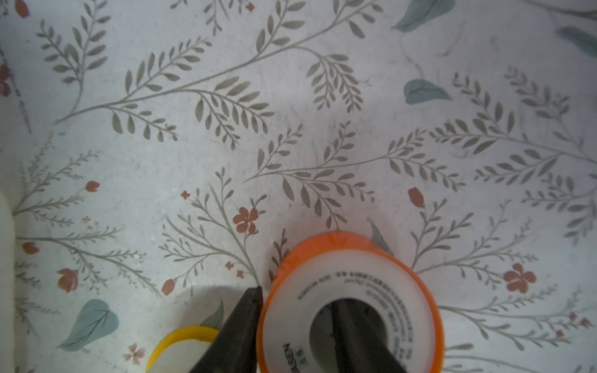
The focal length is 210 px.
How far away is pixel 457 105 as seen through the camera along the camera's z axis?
0.103 metres

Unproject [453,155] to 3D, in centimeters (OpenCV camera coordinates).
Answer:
(7.9, -1.3, 10.4)

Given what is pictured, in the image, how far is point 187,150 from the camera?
106mm

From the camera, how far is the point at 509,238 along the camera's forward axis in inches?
4.10

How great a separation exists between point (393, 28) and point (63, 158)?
0.583 feet

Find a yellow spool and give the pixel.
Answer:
(181, 338)

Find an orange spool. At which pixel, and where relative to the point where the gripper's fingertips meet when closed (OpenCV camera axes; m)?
[348, 281], offset (0.019, -0.016, -0.017)

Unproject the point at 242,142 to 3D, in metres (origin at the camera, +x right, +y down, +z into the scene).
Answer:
(-0.026, -0.019, 0.105)

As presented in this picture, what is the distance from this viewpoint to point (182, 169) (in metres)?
0.106

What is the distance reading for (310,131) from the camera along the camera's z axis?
4.12 inches

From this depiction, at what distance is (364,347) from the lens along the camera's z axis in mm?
63

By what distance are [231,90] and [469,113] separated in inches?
4.68

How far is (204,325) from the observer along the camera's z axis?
0.107 metres

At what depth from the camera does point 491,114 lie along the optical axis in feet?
0.338

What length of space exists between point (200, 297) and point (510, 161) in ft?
0.552

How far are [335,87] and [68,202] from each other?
0.482 feet

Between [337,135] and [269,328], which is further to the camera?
[337,135]

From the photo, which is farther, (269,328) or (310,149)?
(310,149)
